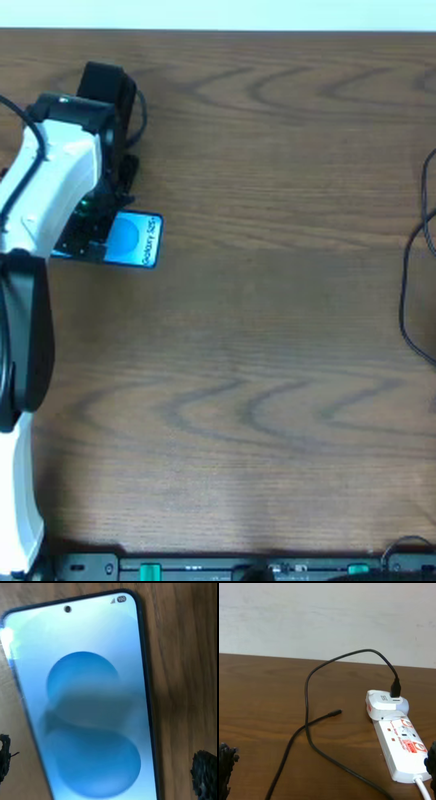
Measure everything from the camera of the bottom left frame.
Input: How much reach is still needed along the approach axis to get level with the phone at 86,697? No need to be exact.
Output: 0.03 m.
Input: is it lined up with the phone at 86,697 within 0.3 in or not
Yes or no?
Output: No.
